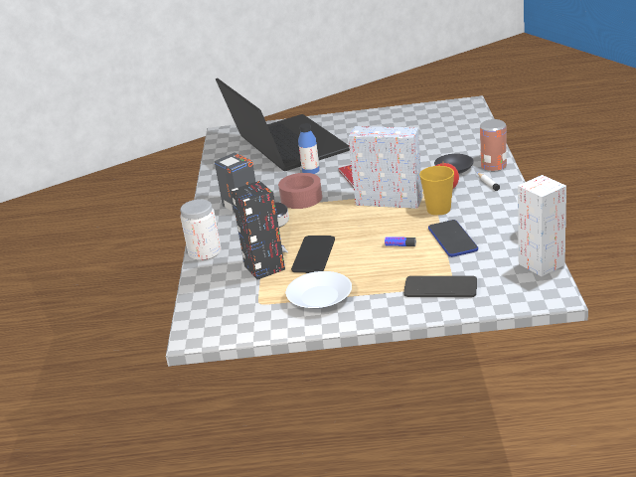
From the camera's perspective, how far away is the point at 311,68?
16.887 feet

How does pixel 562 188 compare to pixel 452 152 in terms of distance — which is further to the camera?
pixel 452 152

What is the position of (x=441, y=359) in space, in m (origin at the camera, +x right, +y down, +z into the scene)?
(0.409, 0.399, 3.133)

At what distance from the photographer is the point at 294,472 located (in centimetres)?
275.4

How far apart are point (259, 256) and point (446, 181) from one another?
48.6cm

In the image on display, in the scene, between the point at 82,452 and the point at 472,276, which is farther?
the point at 82,452

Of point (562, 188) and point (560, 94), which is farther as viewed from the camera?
point (560, 94)

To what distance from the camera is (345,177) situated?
2.526 m

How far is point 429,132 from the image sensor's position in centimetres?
271.5

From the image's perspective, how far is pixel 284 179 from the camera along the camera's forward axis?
2.449m

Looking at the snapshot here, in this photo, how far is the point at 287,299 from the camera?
6.722 ft

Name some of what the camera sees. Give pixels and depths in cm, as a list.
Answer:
- phone [440,286]: 201.0 cm
- battery [399,241]: 217.5 cm

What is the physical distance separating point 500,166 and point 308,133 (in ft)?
1.671

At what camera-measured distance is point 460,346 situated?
3.181 meters

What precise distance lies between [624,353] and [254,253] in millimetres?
1514

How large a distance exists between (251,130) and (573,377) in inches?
50.13

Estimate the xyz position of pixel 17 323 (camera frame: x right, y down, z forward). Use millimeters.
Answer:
(-1146, 324, 3614)

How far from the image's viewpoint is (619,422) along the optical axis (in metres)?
2.780
